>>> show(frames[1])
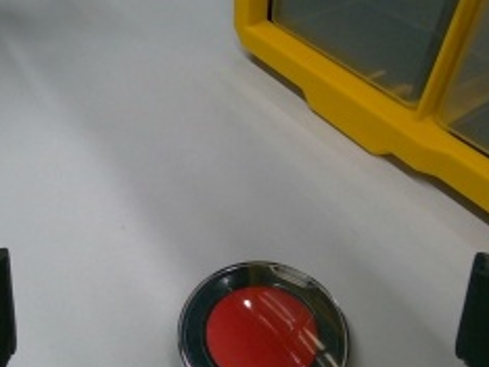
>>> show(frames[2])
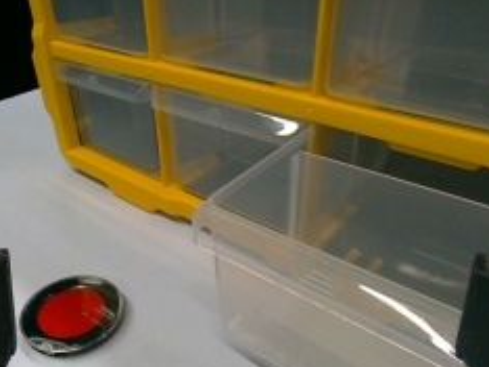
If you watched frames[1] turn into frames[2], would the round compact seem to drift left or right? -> left
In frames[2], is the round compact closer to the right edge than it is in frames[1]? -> no
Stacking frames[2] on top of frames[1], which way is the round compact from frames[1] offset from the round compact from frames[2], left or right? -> right
